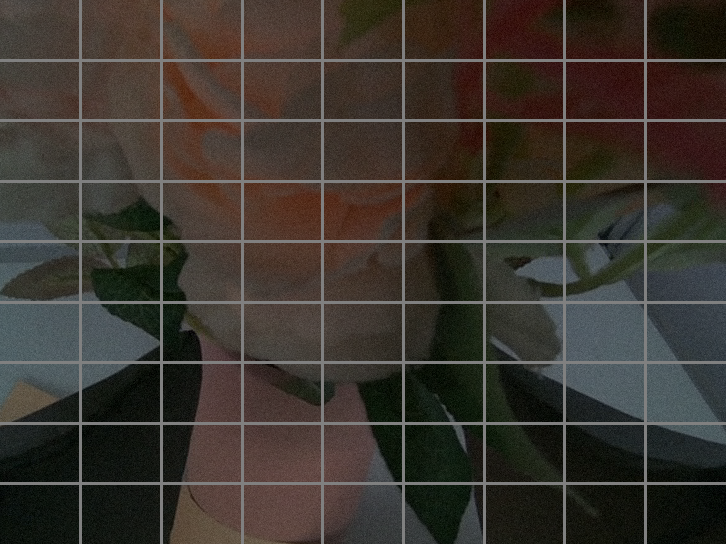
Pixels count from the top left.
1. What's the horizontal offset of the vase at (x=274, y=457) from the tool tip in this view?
left by 2.2 centimeters
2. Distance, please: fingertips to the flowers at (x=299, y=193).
8.6 centimeters
